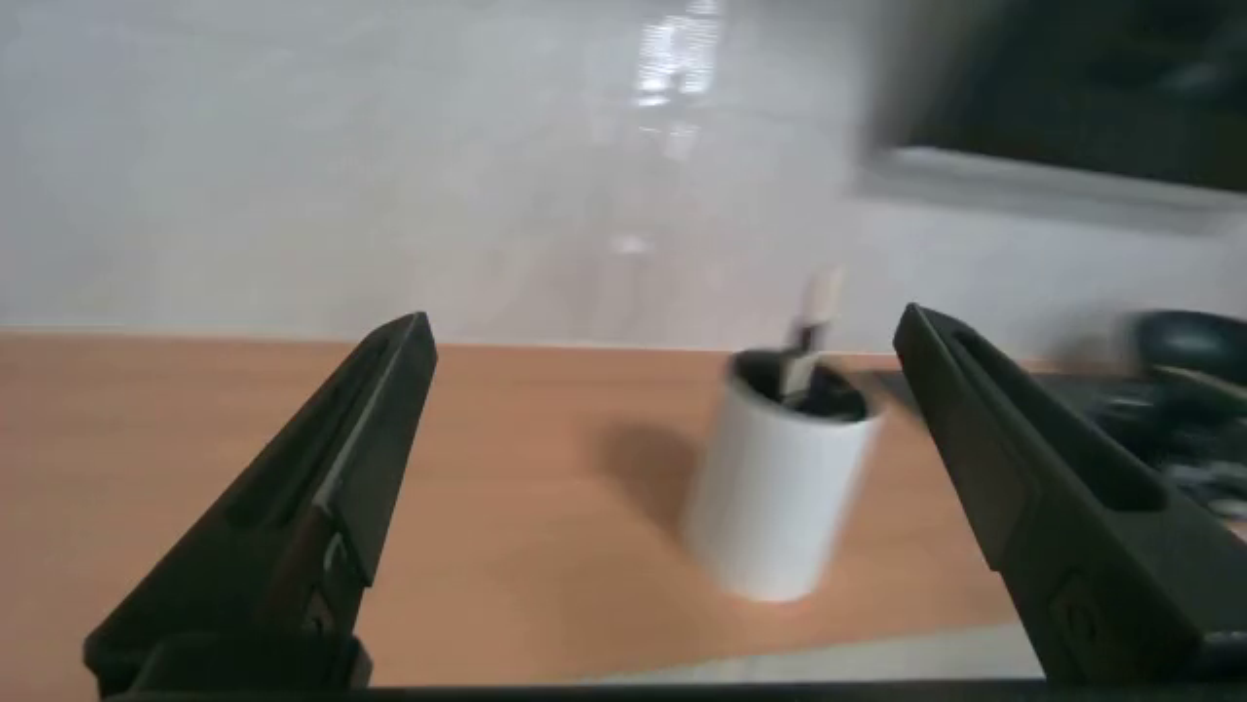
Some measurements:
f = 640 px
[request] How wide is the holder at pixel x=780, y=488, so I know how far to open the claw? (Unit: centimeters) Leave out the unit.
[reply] 13.6
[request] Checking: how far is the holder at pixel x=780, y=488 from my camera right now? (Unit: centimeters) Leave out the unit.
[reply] 55.5
